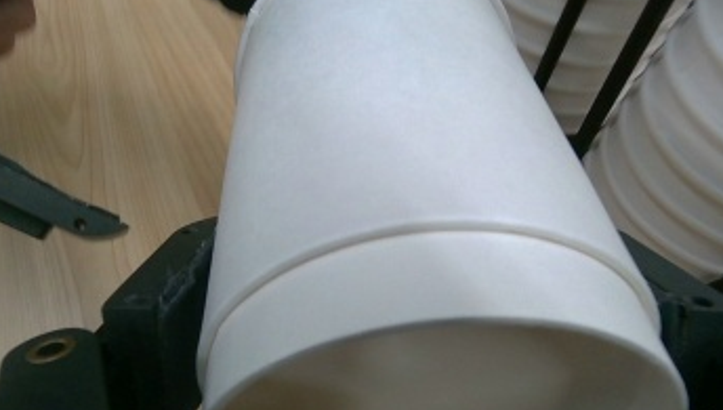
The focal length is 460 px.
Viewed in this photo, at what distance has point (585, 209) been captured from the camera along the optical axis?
0.207 ft

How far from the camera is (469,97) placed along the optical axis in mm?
69

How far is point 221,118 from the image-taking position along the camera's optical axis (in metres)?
0.260

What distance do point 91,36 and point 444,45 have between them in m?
0.308

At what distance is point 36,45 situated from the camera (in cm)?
29.7

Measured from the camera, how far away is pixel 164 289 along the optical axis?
6.7cm

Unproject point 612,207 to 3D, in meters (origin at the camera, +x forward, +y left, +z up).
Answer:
(0.167, -0.091, -0.001)

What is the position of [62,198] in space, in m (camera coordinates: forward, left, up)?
(0.119, 0.079, 0.002)

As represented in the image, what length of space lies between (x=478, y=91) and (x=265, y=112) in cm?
3.5

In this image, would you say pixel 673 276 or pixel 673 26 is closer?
pixel 673 276

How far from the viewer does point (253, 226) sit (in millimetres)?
64

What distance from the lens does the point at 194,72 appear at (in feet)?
0.921

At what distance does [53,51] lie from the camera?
0.964 ft

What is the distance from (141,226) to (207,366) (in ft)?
0.611

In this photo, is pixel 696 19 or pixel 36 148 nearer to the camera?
pixel 696 19

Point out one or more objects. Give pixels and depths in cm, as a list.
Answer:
- cup (415, 177): 5.8 cm

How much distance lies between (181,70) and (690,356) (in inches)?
11.32

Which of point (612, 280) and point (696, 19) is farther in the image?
point (696, 19)
